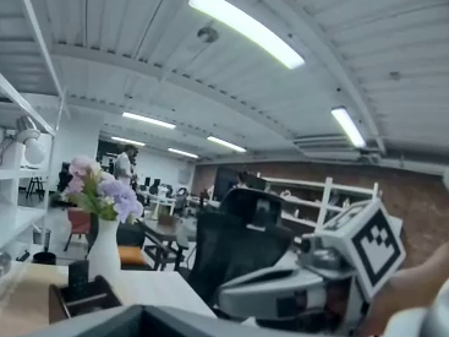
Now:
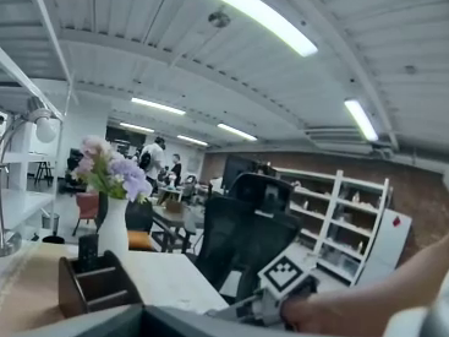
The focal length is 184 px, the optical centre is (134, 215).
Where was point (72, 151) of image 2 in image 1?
[64, 165]
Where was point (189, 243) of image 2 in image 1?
[182, 256]
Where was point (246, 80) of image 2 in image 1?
[235, 93]
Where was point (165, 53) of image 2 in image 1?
[156, 68]
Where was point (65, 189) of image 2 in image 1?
[57, 203]
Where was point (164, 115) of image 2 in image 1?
[155, 129]
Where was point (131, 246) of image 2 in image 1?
[123, 264]
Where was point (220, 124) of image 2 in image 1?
[210, 137]
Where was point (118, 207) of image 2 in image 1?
[108, 229]
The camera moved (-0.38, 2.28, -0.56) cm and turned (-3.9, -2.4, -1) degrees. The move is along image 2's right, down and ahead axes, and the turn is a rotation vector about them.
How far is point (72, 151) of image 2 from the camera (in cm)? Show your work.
Match in image 1: (64, 165)
Lens distortion: small
Corrected for the turn = (64, 165) rotated by (3.9, 2.4, 1) degrees = (72, 151)
Disparity in x = 72 - 72 = 0 px, too small to triangulate
Depth ~ 480.2 cm
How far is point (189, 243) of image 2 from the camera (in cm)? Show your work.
Match in image 1: (182, 256)
Lens distortion: small
Corrected for the turn = (182, 256) rotated by (3.9, 2.4, 1) degrees = (189, 244)
Disparity in y = 244 - 243 = 1 px, too small to triangulate
Depth ~ 125.8 cm
